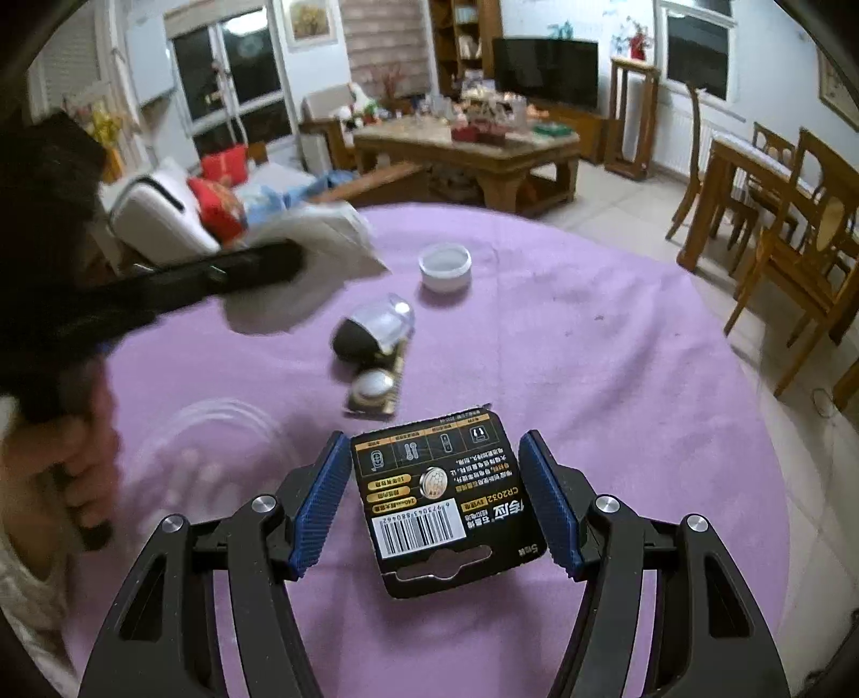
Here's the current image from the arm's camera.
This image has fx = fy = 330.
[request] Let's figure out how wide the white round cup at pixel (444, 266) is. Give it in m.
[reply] 0.036 meters
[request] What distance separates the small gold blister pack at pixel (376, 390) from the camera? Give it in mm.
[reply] 180 millimeters
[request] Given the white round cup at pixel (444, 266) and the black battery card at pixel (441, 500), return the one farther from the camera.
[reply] the white round cup
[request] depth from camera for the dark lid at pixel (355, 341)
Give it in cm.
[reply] 19.3 centimeters
